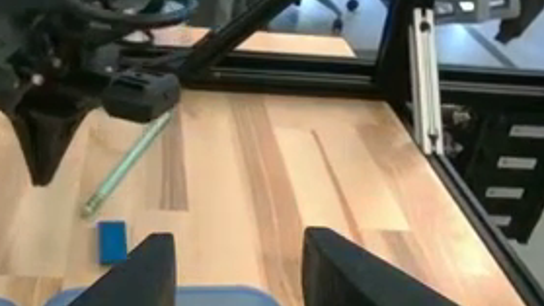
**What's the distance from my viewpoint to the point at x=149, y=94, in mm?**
Around 380 mm

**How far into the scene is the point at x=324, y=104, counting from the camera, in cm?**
Around 69.5 cm

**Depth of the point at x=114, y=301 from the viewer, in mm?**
Around 76 mm

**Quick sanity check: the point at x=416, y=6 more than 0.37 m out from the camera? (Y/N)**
Y

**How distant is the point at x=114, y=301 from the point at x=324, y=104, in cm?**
Around 62.8 cm

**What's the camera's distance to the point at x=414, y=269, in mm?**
Around 479 mm

